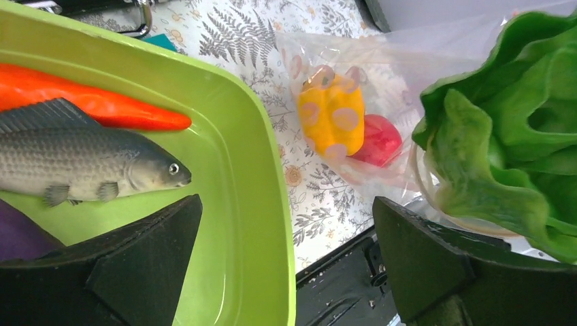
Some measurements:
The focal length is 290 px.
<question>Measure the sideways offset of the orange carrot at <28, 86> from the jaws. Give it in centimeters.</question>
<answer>Left by 18.9 cm.</answer>
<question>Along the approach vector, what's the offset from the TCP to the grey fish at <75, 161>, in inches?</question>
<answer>2.4 in.</answer>
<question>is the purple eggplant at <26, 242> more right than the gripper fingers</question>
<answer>No.</answer>
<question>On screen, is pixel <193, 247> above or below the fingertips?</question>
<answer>Below.</answer>
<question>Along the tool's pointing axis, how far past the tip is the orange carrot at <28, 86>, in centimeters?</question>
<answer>9.9 cm.</answer>
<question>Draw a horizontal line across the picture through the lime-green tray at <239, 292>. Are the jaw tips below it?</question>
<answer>No.</answer>
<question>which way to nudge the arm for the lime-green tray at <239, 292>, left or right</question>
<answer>Left.</answer>
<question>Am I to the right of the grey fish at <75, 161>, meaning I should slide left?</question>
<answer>Yes.</answer>
